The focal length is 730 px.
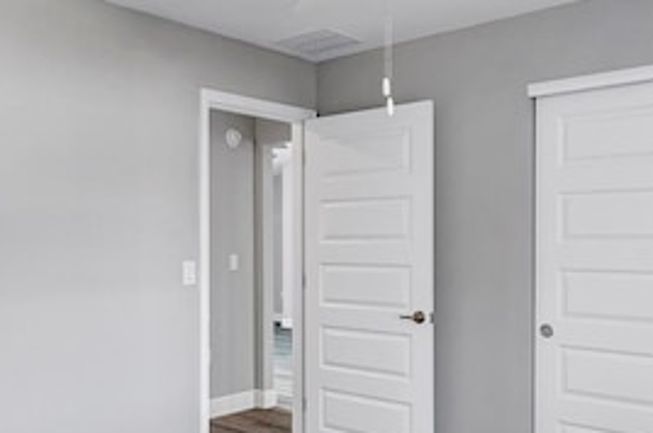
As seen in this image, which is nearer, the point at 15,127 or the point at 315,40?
the point at 15,127

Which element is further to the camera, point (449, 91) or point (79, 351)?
point (449, 91)

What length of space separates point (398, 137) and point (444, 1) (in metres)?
0.79

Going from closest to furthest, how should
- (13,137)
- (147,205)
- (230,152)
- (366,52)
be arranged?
(13,137) → (147,205) → (366,52) → (230,152)

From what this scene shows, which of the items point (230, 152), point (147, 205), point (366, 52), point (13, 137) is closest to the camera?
point (13, 137)

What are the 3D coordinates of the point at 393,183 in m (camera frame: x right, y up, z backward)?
(0.34, 0.17, -4.10)

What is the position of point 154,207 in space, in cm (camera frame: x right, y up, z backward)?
(-86, 4, -356)

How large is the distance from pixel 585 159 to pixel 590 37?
559 millimetres

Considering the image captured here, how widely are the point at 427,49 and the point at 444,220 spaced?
0.93m

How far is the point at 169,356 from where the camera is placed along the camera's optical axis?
11.9 feet

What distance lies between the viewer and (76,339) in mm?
3171

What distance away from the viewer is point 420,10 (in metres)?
3.72

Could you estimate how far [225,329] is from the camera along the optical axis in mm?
5588

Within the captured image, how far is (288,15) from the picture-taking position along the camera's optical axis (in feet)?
12.1

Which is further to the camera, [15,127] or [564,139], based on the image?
[564,139]

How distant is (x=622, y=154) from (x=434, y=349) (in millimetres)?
1339

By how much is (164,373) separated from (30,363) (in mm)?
779

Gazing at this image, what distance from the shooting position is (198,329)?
3789 millimetres

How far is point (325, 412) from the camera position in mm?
4351

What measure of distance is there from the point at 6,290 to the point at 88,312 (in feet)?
1.42

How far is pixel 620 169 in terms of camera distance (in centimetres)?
358

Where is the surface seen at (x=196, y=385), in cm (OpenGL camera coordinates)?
(-69, -89, -376)

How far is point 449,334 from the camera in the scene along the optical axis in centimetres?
405
